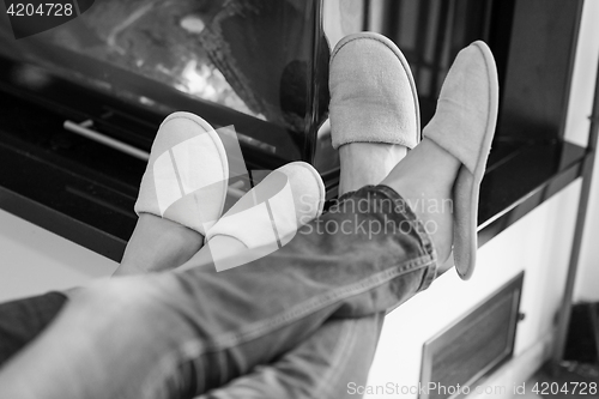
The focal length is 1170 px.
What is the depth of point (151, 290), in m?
1.03
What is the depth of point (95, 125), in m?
1.68
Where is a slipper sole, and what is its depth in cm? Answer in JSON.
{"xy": [475, 179], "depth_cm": 127.4}
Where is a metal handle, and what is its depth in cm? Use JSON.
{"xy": [129, 149], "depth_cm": 159.9}
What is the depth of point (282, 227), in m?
1.26
